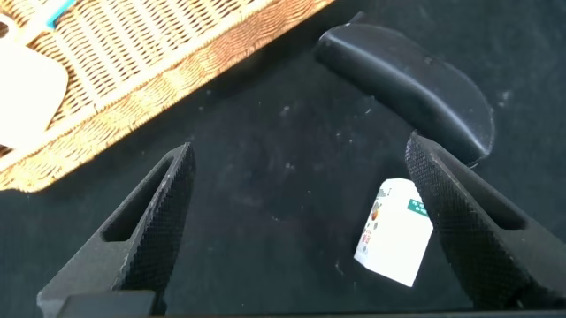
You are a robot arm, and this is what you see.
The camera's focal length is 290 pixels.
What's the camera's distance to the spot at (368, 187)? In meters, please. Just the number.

0.270

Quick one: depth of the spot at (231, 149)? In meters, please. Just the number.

0.277

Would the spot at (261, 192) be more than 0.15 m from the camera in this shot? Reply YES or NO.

YES

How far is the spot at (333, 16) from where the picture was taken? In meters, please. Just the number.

0.289

